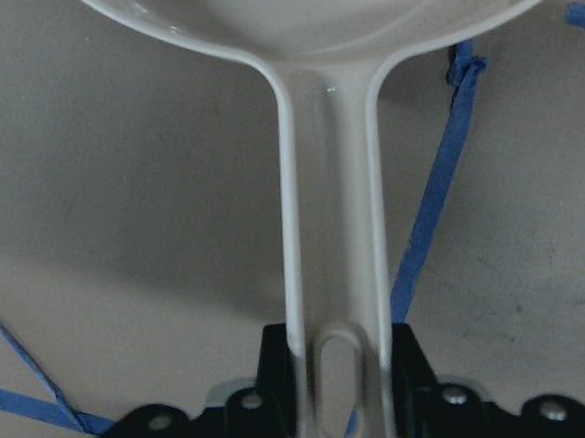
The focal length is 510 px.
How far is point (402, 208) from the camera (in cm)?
22.6
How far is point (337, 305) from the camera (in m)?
0.150
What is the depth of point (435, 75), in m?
0.222
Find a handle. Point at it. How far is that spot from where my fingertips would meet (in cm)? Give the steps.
Where the fingertips would meet: pixel (336, 359), depth: about 16.0 cm
Handle: pixel (336, 280), depth: about 15.2 cm
Forward = object depth - fingertip depth = 15.2 - 16.0 = -0.8 cm
Right of the fingertips: about -0.1 cm
Down from the fingertips: about -2.7 cm
Straight-line distance = sqrt(forward^2 + right^2 + down^2) = sqrt((-0.8)^2 + (-0.1)^2 + (-2.7)^2) = 2.8 cm
